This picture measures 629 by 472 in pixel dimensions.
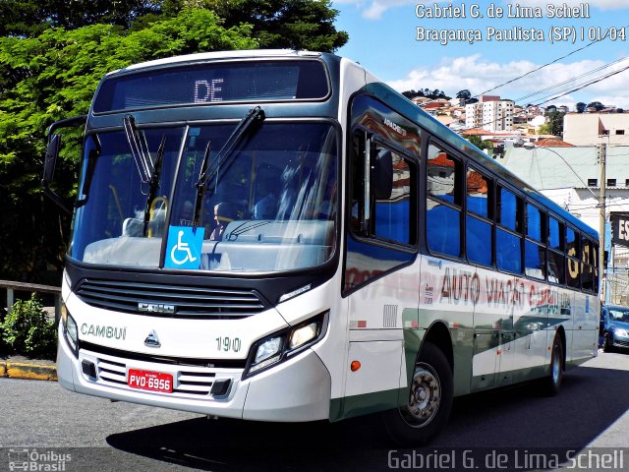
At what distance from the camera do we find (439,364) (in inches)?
285

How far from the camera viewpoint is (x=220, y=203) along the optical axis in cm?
563

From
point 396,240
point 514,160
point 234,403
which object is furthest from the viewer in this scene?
point 514,160

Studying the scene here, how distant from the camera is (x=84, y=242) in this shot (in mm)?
6191

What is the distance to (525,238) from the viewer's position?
10.8m

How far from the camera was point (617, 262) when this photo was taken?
64.4m

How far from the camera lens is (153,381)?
548 centimetres

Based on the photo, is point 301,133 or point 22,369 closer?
point 301,133

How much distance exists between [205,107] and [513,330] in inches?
221

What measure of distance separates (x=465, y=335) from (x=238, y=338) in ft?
11.2

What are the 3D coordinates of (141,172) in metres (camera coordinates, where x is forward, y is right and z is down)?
(5.93, -1.26, -0.46)

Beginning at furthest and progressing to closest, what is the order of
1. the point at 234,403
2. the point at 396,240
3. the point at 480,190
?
the point at 480,190, the point at 396,240, the point at 234,403

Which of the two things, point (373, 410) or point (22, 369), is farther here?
point (22, 369)

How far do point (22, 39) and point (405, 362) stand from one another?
16.1 m

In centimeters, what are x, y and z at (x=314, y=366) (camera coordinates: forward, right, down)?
(529, 0, 84)

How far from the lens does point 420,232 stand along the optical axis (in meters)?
7.02

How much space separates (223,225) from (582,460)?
12.7ft

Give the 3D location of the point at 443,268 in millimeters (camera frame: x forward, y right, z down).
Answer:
(7520, 1190, 303)

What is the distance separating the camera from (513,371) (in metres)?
10.1

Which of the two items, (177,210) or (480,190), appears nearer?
(177,210)

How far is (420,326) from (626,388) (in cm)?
811

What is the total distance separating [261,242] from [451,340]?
283 centimetres

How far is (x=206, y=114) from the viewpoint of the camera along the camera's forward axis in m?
5.87
